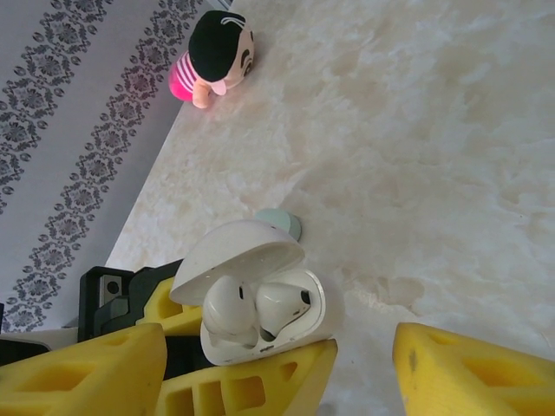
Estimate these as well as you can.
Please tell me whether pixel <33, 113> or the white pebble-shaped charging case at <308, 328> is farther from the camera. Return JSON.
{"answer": "pixel <33, 113>"}

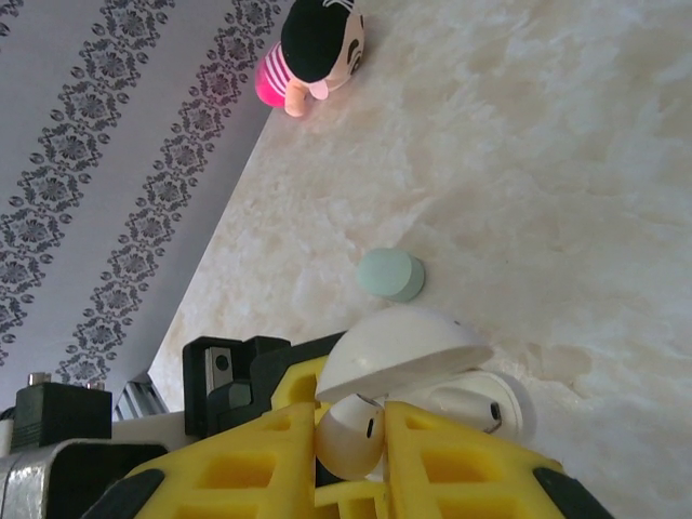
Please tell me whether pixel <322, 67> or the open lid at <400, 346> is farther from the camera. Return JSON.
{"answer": "pixel <322, 67>"}

